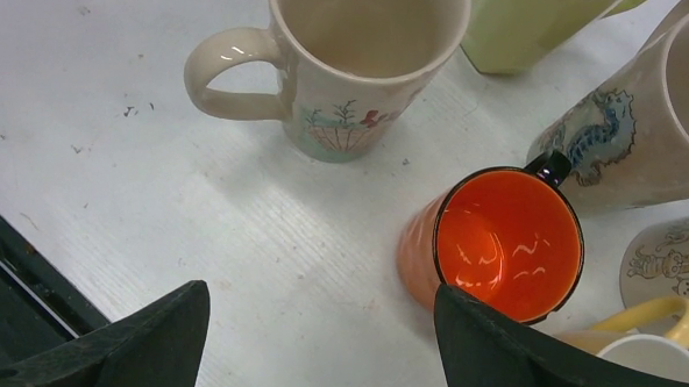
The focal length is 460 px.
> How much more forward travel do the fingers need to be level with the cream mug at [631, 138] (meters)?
0.110 meters.
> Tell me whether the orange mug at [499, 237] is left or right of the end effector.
Right, no doubt.
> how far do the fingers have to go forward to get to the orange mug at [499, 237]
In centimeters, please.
12.5 centimeters.
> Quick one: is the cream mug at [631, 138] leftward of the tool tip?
no
